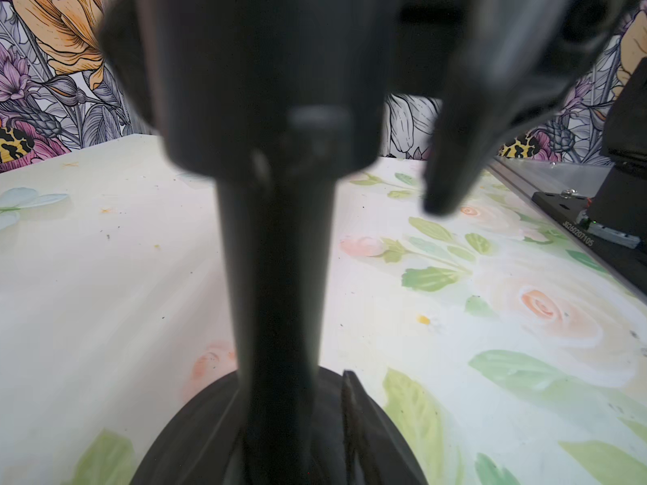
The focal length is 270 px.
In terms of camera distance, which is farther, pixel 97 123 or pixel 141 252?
pixel 97 123

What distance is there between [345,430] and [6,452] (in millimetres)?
146

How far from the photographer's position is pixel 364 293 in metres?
0.21

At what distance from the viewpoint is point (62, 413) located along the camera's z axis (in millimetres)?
122

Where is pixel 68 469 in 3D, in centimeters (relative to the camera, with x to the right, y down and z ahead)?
(-10.5, 8.8, 10.7)

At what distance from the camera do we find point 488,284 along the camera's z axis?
230 millimetres

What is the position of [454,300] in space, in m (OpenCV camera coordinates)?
(0.096, 0.040, 0.211)

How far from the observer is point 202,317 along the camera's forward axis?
0.18 m

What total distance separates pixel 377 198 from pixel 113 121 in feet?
1.94

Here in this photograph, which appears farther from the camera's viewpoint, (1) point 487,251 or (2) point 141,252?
(1) point 487,251

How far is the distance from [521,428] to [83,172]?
52.4cm

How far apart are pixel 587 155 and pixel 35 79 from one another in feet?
3.21

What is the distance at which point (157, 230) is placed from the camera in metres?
0.26

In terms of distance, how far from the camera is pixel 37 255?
214 mm

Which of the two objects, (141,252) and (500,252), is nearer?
(141,252)

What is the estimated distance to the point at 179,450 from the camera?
0.11m

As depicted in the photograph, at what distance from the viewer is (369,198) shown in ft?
1.17
